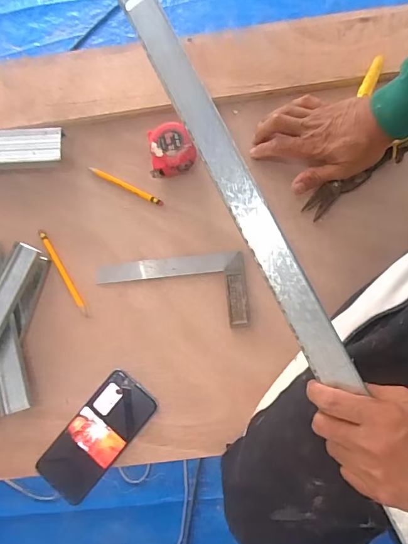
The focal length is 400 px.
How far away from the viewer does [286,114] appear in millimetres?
523

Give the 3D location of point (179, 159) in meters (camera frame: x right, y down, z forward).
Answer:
(-0.033, -0.149, 0.533)

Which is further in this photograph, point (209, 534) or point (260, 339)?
point (209, 534)

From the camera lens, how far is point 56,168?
1.861 feet

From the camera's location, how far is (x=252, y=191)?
1.299 feet

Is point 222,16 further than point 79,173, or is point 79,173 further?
point 222,16

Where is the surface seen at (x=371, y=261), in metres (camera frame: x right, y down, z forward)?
(0.219, -0.014, 0.526)

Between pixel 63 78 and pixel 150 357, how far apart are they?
16.44 inches

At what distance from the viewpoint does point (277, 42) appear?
0.581 m

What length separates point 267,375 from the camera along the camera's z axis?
0.504 metres

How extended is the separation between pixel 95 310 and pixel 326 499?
1.134ft

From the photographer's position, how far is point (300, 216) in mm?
542

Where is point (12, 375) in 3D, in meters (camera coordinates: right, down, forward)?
(-0.243, 0.132, 0.511)

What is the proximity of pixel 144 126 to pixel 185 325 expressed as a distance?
29.2cm

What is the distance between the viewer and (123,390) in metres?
0.503

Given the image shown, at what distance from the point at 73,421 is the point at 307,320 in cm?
31.9

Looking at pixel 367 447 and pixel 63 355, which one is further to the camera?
pixel 63 355

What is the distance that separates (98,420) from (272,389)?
219mm

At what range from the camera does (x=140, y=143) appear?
0.579 m

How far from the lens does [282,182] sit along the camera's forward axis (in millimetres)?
553

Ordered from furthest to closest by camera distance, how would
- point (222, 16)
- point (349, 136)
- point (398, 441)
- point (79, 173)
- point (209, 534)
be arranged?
point (222, 16) > point (209, 534) > point (79, 173) > point (349, 136) > point (398, 441)

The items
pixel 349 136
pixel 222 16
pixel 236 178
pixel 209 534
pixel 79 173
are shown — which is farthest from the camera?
pixel 222 16

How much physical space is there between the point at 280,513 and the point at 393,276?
0.894 feet
